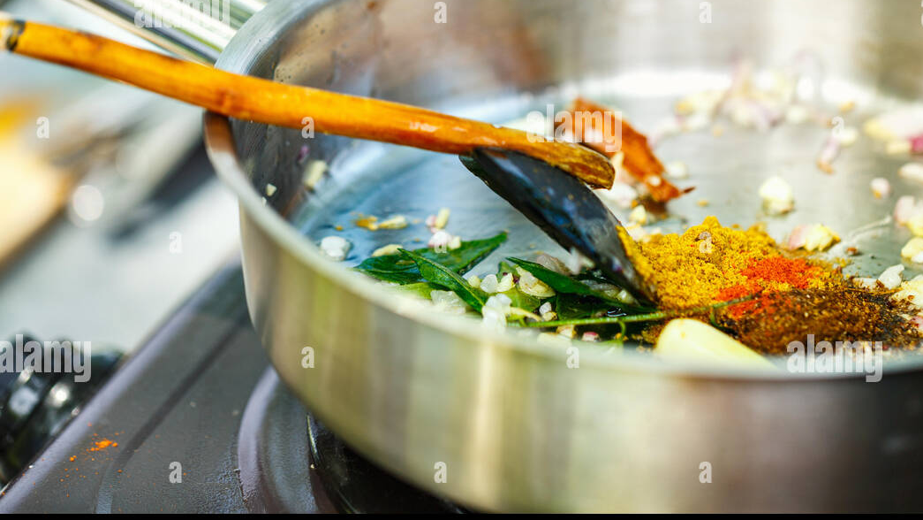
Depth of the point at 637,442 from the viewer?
329 millimetres.
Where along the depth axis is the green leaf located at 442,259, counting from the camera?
442 millimetres.
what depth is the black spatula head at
408 millimetres.
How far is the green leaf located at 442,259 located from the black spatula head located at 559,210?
48 millimetres.
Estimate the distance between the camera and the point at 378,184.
489 millimetres.
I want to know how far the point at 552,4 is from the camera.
522 millimetres.
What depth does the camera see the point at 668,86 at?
540 millimetres.
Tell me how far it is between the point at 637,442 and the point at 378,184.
181 millimetres.
